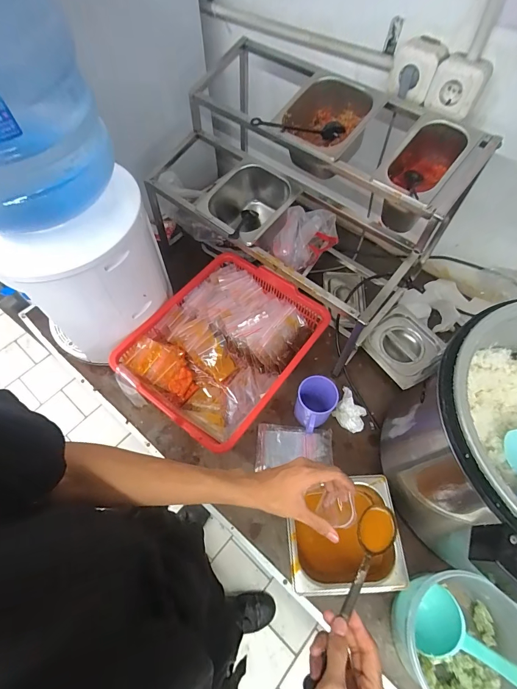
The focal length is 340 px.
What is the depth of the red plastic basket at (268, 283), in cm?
76.5
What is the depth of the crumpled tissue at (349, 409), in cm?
72.6
